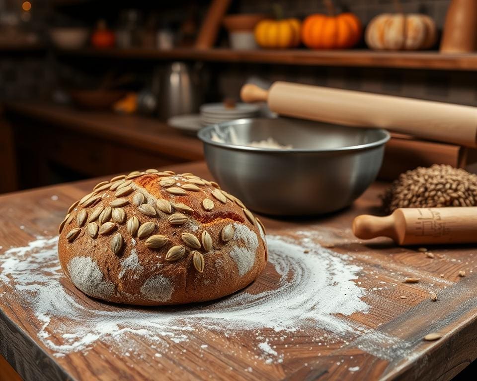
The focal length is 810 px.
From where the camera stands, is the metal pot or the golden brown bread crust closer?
The golden brown bread crust

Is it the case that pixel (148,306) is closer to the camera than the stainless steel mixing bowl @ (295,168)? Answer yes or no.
Yes

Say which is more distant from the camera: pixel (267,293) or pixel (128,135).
Pixel (128,135)

